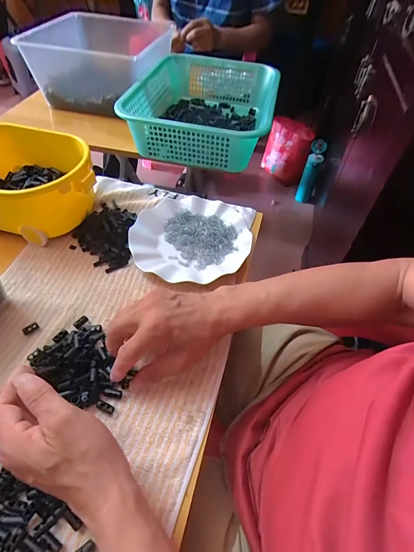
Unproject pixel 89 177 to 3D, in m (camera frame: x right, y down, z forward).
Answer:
(-0.170, -0.142, 0.451)

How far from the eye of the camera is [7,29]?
184.6 centimetres

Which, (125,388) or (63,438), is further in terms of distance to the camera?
(125,388)

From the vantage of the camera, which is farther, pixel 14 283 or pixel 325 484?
pixel 14 283

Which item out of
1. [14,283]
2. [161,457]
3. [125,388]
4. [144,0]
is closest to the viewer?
[161,457]

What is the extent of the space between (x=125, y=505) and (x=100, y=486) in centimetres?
2.3

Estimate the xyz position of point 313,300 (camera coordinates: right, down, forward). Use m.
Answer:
(0.124, 0.029, 0.362)

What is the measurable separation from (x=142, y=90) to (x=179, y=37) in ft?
1.53

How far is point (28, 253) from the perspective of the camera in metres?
0.47

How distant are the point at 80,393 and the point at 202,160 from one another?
483 mm

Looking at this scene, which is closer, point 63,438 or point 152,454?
point 63,438

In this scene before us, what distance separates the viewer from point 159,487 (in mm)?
293

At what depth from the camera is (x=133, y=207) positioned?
0.55 meters

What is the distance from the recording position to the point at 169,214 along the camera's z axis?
51.7cm

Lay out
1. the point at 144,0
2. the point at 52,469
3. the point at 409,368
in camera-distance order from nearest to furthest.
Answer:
the point at 52,469
the point at 409,368
the point at 144,0

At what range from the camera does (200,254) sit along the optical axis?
0.47 metres

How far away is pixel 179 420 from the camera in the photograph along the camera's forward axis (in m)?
0.33

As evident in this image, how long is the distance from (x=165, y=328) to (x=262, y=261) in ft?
2.80

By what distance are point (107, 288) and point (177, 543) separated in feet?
0.97

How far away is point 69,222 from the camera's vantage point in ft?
1.54

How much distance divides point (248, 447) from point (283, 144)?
138.5cm

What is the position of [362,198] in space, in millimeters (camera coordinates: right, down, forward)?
(724, -360, 1450)

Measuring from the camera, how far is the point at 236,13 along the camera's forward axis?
126.2 cm
